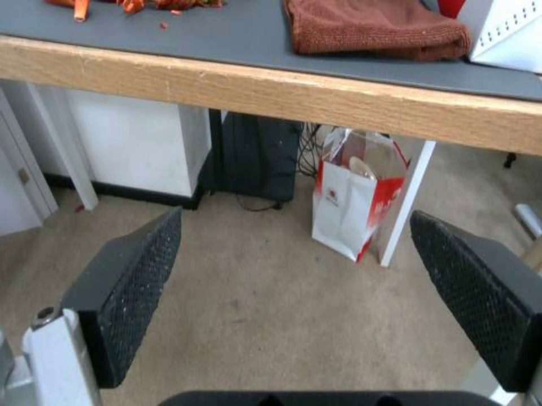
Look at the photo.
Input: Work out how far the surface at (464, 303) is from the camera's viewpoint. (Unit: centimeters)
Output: 9.1
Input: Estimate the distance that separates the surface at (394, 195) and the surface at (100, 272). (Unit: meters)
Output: 1.063
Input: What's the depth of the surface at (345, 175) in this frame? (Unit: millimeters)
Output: 984
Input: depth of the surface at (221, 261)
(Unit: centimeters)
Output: 105.7
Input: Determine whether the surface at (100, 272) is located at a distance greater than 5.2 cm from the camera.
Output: Yep
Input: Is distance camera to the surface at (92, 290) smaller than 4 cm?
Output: Nope
